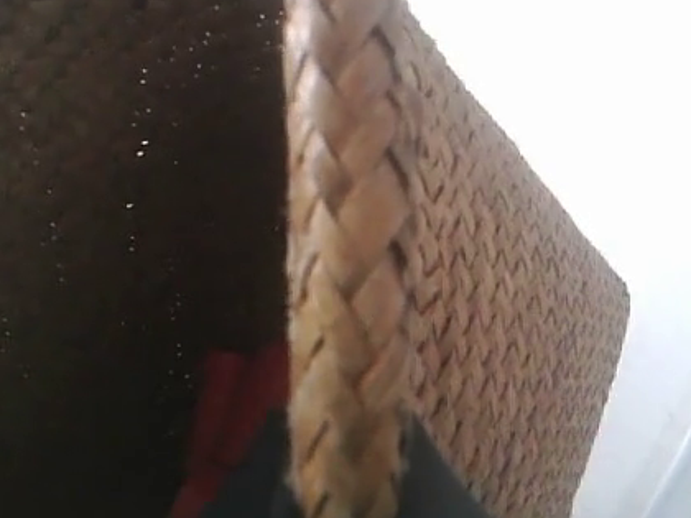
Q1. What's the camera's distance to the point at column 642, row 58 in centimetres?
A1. 56.1 cm

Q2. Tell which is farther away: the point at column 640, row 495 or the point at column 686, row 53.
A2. the point at column 686, row 53

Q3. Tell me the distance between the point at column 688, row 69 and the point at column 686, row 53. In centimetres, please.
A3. 1.8 cm

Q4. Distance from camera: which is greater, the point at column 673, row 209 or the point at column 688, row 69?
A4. the point at column 688, row 69

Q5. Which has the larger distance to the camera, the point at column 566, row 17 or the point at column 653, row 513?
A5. the point at column 566, row 17

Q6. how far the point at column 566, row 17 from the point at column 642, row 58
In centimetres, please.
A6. 8.0 cm

